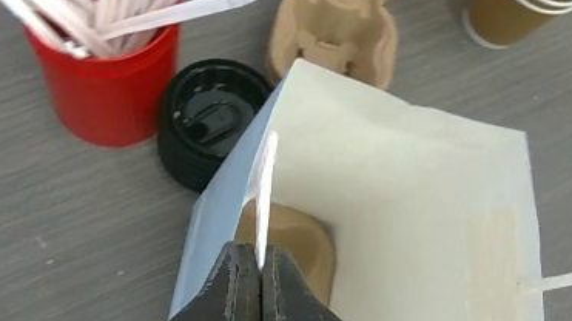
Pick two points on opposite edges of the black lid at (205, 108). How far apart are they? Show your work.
Physical span ≈ 10.0 cm
Edge pixels: (165, 167), (238, 62)
Apparent span = √((238 - 165)² + (167 - 62)²) = 128 px
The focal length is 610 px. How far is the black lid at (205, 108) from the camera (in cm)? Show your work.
Distance from the camera = focal length × physical span / apparent span = 610 × 10.0 / 128 = 47.7 cm
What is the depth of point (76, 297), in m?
0.472
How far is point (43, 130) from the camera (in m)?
0.506
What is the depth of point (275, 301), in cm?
10.2
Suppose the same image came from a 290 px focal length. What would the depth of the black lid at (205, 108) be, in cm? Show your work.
Distance from the camera = focal length × physical span / apparent span = 290 × 10.0 / 128 = 22.7 cm
